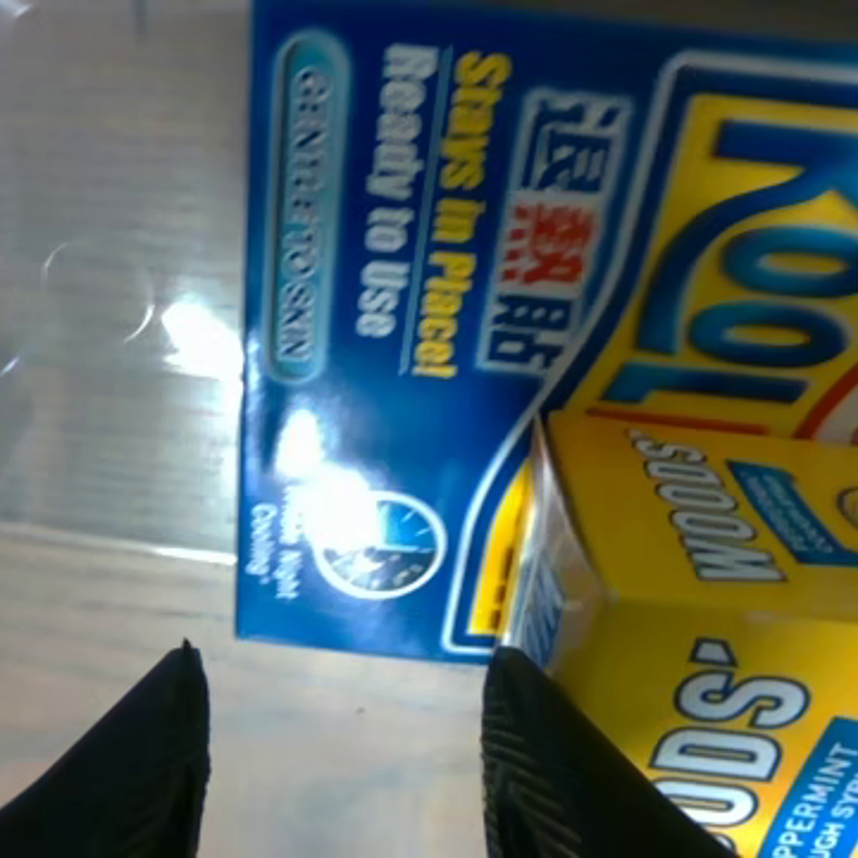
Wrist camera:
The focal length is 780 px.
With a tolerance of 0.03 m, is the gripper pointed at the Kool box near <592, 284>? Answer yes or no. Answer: no
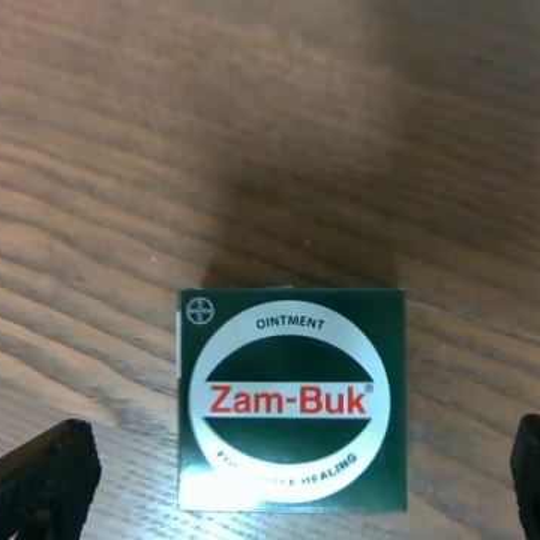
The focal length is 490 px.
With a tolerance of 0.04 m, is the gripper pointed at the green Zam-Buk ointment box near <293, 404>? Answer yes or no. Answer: yes
